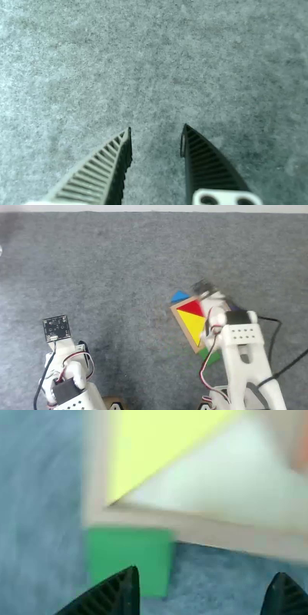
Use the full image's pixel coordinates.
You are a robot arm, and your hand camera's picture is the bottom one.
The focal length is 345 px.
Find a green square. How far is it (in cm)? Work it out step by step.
Location: (129, 557)
Edge pixels: (86, 559), (171, 563)
Size in pixels = sqrt((171 - 86)^2 + (563 - 559)^2) = 85 px
True size: about 3.8 cm
Depth = focal length * true size / size in pixels = 345 * 3.8 / 85 = 15.4 cm
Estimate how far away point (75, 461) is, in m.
0.148
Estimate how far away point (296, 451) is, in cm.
15.0
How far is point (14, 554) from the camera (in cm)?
16.2
